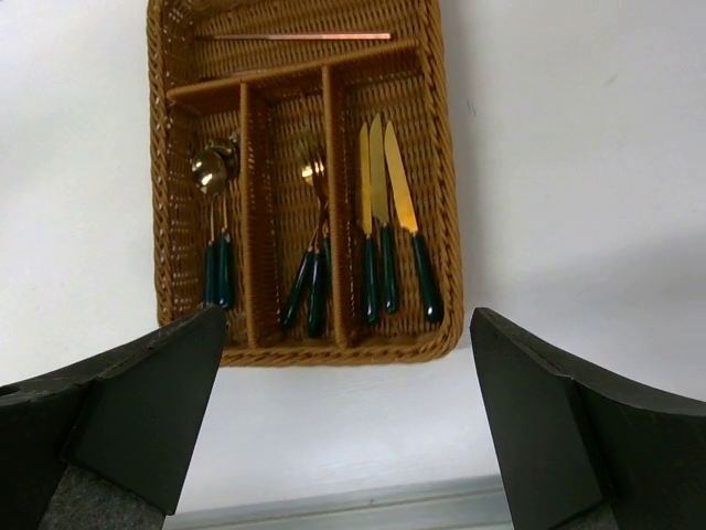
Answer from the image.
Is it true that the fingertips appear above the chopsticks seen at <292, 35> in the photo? No.
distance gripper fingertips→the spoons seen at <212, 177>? About 358mm.
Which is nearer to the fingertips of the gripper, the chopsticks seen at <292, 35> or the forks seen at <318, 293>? The forks.
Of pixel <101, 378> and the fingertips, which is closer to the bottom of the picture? Pixel <101, 378>.
